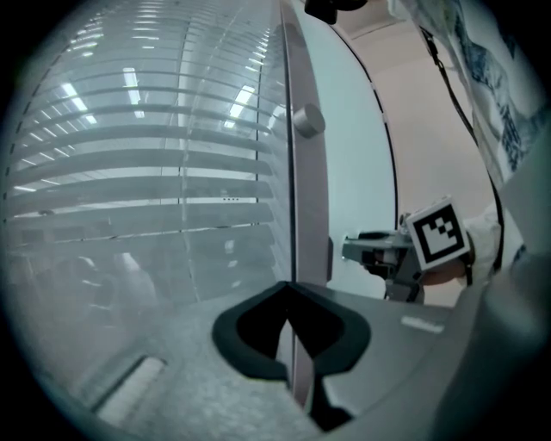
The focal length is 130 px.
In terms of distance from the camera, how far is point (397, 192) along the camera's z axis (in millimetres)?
598

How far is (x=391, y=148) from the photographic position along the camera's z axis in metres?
0.590

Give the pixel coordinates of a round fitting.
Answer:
(307, 120)
